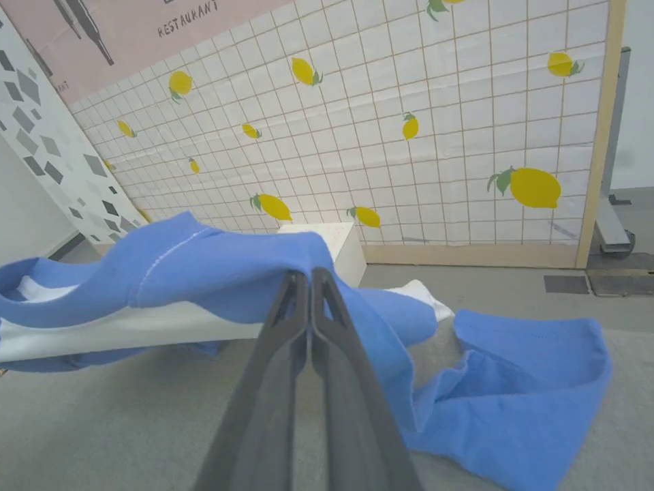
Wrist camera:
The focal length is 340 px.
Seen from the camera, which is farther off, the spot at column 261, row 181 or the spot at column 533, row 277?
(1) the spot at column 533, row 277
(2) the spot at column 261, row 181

(2)

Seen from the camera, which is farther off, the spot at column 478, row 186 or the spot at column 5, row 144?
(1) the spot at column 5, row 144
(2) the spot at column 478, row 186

(1)

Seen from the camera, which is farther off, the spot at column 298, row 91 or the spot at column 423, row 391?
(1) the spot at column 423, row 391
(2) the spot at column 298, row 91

(2)

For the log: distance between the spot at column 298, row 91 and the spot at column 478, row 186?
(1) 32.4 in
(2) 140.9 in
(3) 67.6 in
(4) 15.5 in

(4)

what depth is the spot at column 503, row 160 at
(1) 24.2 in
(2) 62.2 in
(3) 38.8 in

(1)

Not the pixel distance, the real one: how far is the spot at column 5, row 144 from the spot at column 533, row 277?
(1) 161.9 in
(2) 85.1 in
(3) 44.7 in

(2)

